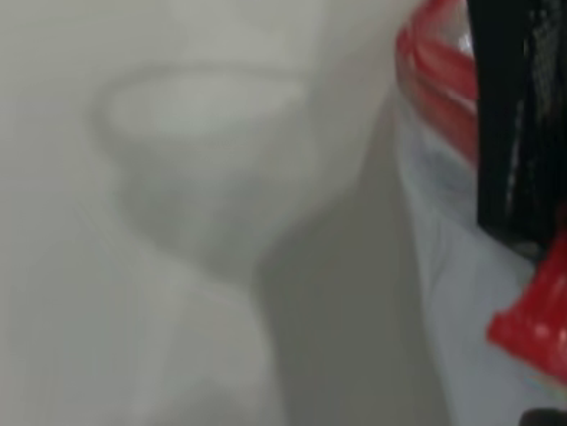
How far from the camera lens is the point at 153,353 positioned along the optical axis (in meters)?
0.26

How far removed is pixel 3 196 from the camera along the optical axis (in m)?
0.28

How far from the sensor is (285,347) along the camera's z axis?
0.26 meters

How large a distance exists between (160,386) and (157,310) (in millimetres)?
25

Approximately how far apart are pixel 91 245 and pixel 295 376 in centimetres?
7.7

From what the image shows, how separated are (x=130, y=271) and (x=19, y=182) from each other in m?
0.05

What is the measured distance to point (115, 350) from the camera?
10.06 inches

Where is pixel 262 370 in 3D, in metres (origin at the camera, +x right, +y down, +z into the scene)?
(-0.006, 0.046, 0.252)

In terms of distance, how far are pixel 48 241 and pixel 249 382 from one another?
0.259 ft

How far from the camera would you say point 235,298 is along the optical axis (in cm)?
26.5

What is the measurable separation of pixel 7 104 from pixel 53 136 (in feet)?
0.07

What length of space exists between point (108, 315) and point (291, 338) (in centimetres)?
5.5

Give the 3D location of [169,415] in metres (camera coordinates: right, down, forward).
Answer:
(-0.032, 0.057, 0.245)

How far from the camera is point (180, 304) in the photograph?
0.26 meters

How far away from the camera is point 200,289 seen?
26.7 centimetres

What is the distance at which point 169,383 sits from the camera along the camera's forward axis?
0.25 m

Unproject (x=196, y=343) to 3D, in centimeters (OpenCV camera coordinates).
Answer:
(-2.6, 3.9, 25.8)

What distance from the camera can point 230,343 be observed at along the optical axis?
0.844 ft
